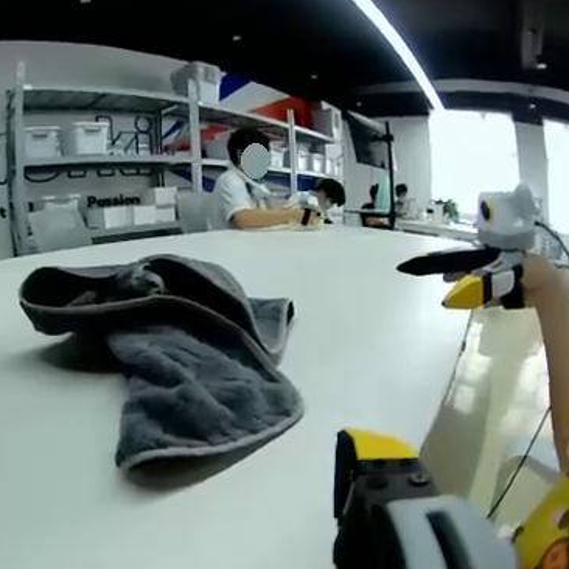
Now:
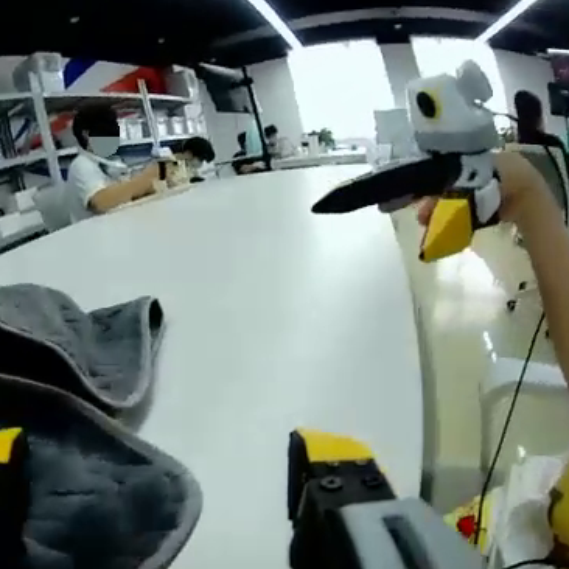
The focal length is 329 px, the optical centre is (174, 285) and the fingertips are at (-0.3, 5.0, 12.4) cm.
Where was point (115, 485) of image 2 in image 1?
[259, 387]
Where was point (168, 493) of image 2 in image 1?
[288, 399]
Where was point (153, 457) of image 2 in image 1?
[281, 381]
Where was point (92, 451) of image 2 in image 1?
[248, 366]
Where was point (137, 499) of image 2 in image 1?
[270, 396]
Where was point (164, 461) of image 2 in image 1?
[288, 385]
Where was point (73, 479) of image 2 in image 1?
[237, 374]
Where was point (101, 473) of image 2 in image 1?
[251, 379]
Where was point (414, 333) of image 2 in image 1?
[452, 373]
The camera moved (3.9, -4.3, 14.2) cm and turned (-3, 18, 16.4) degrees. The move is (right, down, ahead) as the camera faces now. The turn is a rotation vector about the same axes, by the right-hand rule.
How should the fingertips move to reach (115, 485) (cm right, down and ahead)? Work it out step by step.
Match in image 1: (259, 387)
Lens distortion: too large to triangulate
Depth ≈ 15.2 cm
Right of the camera ≈ -3.2 cm
Down from the camera ≈ 10.8 cm
Offset = (right, down, depth) − fingertips = (-3.2, 10.8, 15.2) − (-0.3, 5.0, 12.4) = (-2.9, 5.8, 2.8) cm
Between the fingers? no
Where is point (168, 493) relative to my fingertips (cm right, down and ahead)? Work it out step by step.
Match in image 1: (288, 399)
Lens distortion: too large to triangulate
Depth ≈ 14.5 cm
Right of the camera ≈ -0.3 cm
Down from the camera ≈ 10.7 cm
Offset = (right, down, depth) − fingertips = (-0.3, 10.7, 14.5) − (-0.3, 5.0, 12.4) = (0.0, 5.7, 2.1) cm
Between the fingers? no
